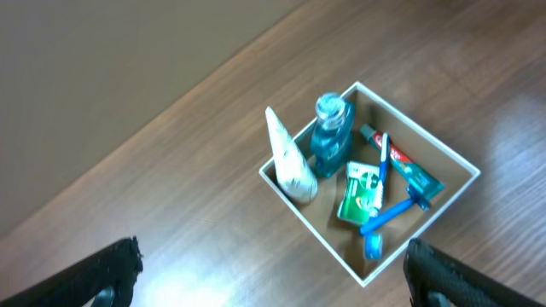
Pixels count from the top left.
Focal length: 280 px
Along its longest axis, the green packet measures ninety-one millimetres.
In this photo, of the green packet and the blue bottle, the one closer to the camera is the blue bottle.
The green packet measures forty-one millimetres across.
